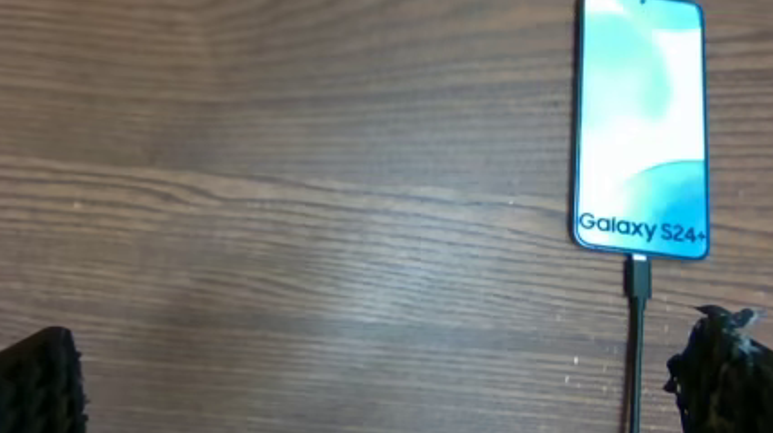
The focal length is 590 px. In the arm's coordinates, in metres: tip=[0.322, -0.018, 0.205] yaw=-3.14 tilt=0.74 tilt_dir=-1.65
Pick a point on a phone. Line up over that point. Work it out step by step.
Phone: pixel (642, 109)
Where the gripper would land: (328, 335)
Offset right in the image ≈ 0.176 m
Offset up in the image ≈ 0.125 m
Image right, in the arm's axes = (cos(yaw), sin(yaw)) = (cos(-3.14), sin(-3.14)) = (-1.000, -0.002)
Image up, in the arm's axes = (-sin(yaw), cos(yaw)) = (0.002, -1.000)
Move = offset right × image right + offset up × image up = 0.176 × (-1.000, -0.002) + 0.125 × (0.002, -1.000) = (-0.176, -0.125) m
Target = tip + move = (0.322, -0.018) + (-0.176, -0.125) = (0.146, -0.143) m
Distance to move = √((-0.176)² + (-0.125)²) = 0.216 m
Lined up to begin with (within 0.02 m)? 0.216 ≥ 0.02, so no
